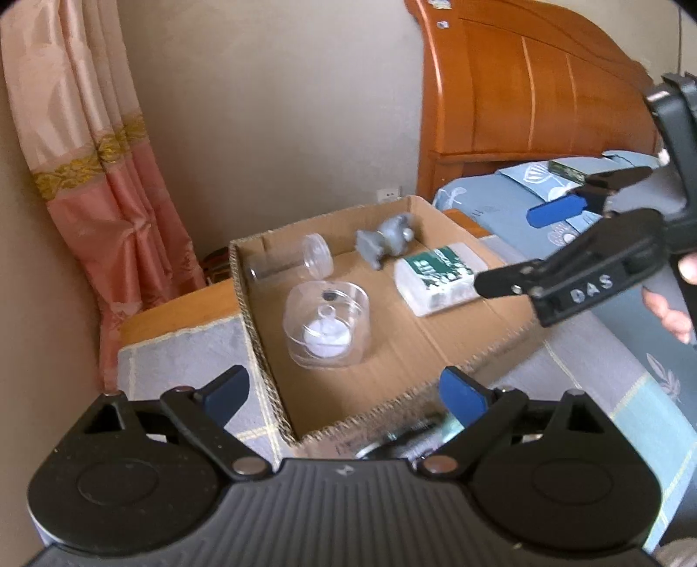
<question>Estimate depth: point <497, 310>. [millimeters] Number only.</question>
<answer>328</answer>
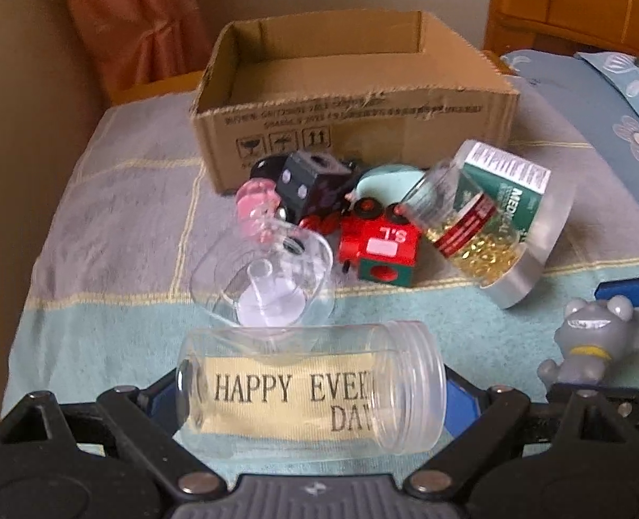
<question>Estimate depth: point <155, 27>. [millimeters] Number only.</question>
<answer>598</answer>
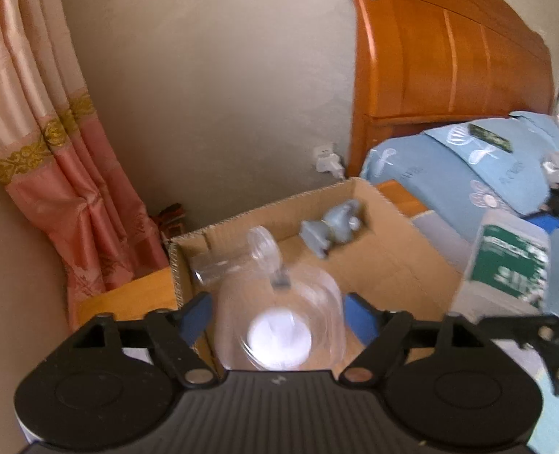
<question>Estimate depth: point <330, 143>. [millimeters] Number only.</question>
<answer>943</answer>
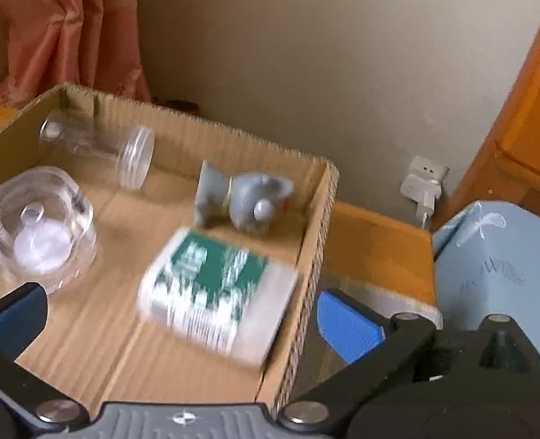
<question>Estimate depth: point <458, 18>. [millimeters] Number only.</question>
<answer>675</answer>
